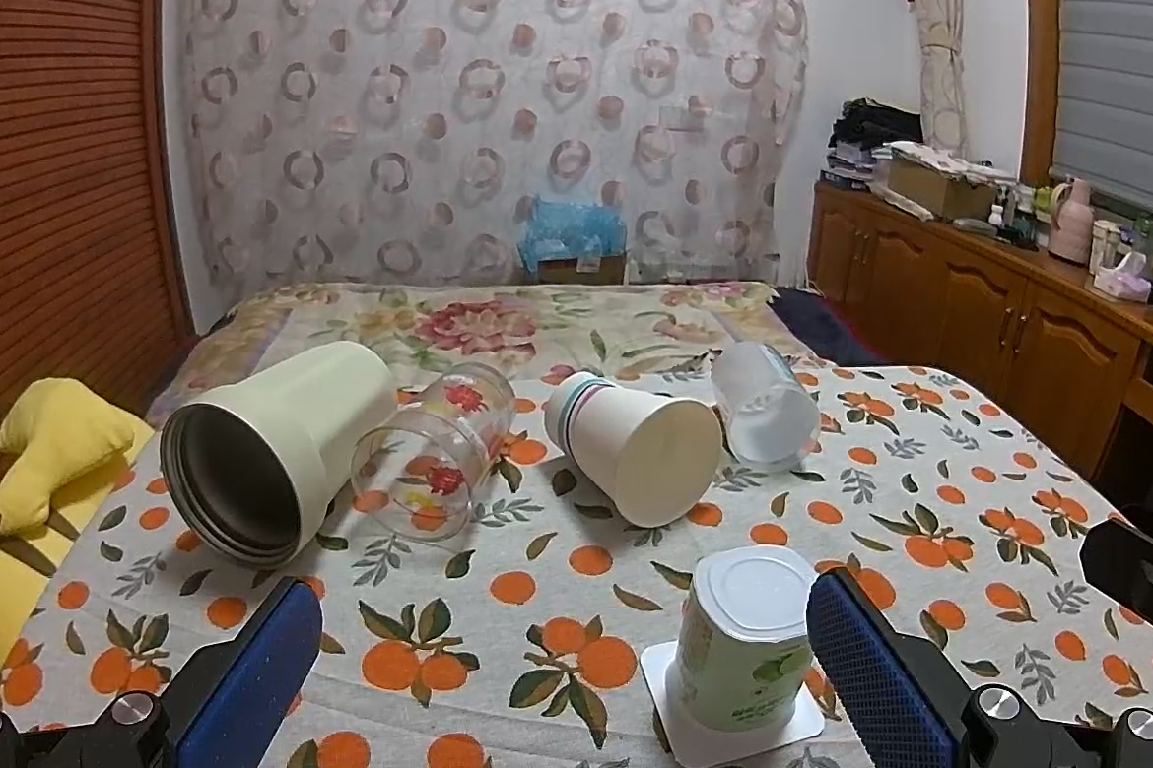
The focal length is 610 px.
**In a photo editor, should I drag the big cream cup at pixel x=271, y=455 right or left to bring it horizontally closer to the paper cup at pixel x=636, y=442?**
right

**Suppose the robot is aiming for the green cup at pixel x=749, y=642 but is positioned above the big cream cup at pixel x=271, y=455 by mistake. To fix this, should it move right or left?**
right

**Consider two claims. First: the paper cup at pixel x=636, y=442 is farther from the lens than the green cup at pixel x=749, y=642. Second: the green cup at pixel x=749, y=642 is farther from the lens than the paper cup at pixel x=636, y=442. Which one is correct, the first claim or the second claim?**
the first claim

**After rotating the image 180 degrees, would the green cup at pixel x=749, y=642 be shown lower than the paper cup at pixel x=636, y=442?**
no

